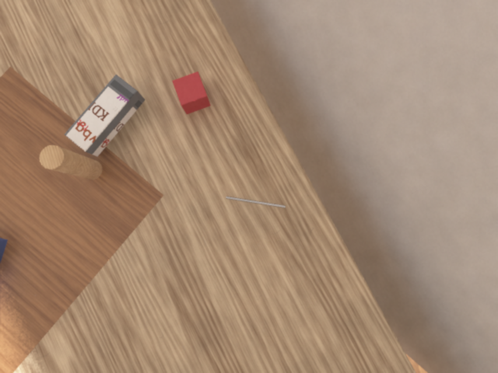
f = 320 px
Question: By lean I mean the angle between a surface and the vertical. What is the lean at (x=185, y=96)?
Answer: 90°

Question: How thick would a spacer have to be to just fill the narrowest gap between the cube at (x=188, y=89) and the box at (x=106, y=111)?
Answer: 4.3 cm

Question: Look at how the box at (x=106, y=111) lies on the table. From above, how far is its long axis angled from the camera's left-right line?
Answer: 52°

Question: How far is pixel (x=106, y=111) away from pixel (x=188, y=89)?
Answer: 10.1 cm

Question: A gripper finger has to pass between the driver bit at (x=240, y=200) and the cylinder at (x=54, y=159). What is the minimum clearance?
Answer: 15.9 cm

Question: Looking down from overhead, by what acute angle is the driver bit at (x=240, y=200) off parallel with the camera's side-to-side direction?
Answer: 9°

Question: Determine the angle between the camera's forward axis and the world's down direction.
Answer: 6°

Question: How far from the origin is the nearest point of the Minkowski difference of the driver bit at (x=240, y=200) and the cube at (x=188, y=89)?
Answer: 11.5 cm

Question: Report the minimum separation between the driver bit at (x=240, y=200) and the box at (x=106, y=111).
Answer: 15.9 cm

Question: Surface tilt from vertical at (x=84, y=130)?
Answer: 90°

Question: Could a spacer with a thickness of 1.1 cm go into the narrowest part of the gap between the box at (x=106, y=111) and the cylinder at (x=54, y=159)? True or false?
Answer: false

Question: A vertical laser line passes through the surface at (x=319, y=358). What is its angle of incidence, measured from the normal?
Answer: 0°

